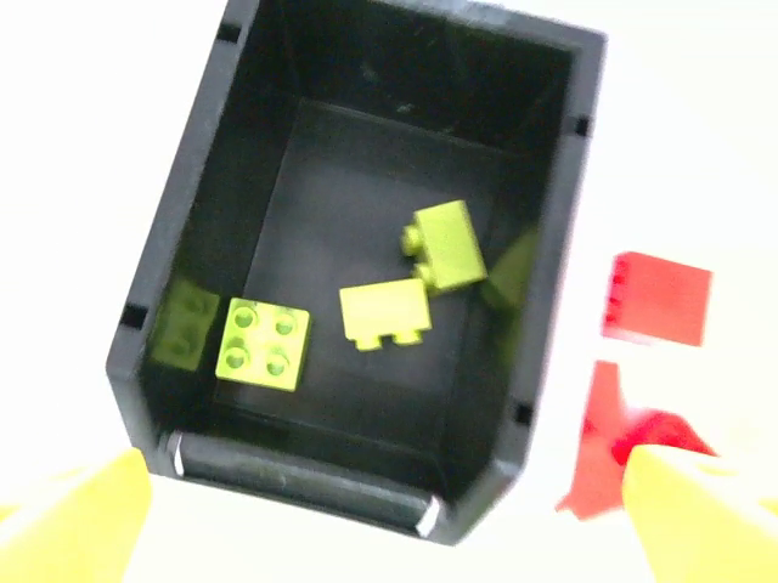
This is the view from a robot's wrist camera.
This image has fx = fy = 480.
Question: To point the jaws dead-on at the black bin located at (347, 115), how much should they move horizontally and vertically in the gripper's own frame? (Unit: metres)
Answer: left by 0.017, up by 0.049

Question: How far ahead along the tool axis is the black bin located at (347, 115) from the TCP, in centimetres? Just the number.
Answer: 16.8

